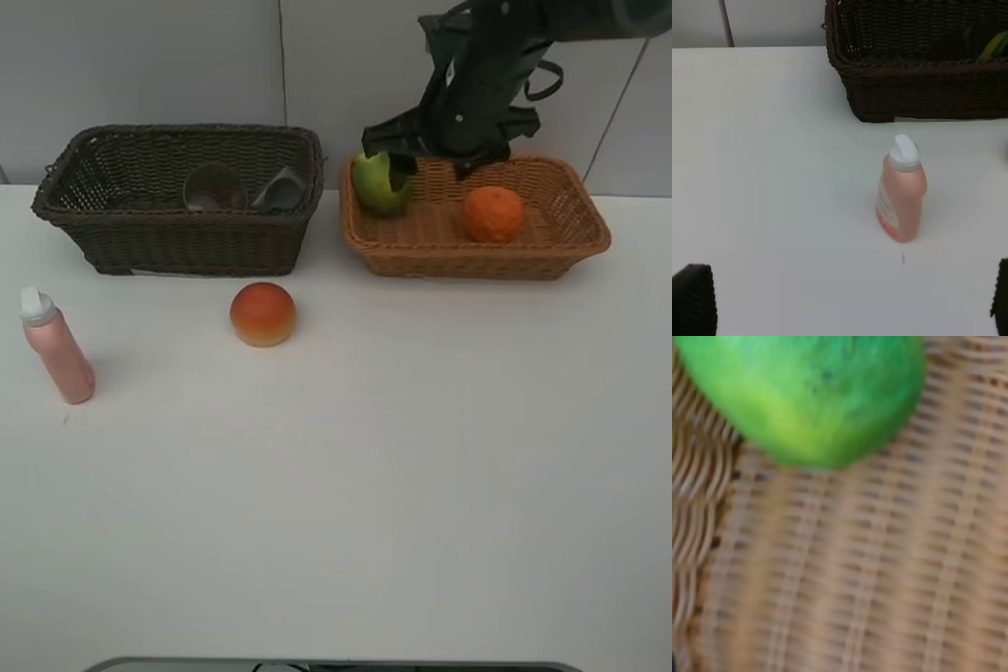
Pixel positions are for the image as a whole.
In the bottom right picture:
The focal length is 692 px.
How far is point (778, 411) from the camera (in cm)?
17.3
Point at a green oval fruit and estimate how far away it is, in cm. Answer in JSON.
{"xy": [797, 347], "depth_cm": 16.6}
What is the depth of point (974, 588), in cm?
22.1
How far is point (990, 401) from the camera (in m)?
0.229
